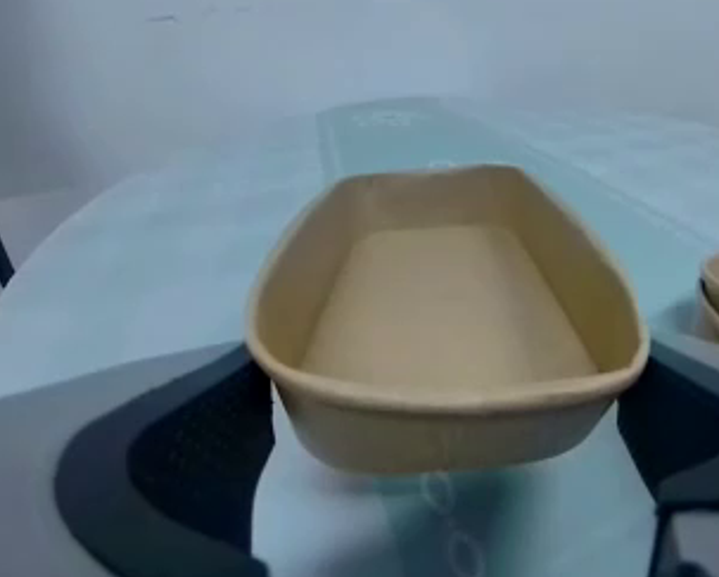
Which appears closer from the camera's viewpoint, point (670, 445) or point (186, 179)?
point (670, 445)

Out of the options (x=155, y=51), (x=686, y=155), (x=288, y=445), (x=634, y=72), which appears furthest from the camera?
(x=634, y=72)

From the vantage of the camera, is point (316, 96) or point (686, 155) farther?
point (316, 96)

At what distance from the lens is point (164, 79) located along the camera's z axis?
68.4 cm

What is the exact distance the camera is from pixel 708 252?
19.4 cm

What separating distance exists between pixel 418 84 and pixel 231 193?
1.985 feet

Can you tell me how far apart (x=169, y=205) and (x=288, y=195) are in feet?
0.460

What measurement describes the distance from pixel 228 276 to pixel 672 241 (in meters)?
0.342

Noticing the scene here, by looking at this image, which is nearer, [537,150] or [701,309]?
[701,309]

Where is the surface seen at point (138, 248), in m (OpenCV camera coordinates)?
(-0.201, -0.026, 0.319)

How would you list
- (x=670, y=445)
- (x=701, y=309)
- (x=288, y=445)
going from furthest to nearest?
1. (x=288, y=445)
2. (x=701, y=309)
3. (x=670, y=445)

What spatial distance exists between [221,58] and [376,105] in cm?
36.4

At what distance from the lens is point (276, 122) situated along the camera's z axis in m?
0.693

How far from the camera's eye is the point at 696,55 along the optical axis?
79.1 centimetres

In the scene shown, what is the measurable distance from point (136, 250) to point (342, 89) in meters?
0.629

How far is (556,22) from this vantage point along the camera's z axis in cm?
69.2

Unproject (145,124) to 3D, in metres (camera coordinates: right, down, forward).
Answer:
(-0.507, -0.333, 0.737)

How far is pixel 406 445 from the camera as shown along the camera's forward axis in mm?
80

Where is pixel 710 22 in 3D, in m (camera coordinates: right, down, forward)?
(1.379, -0.959, 0.703)

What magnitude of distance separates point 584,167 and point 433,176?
0.308m

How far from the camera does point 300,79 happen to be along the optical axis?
2.381ft

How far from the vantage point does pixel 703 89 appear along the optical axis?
0.883 metres

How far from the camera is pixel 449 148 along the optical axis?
0.448 metres
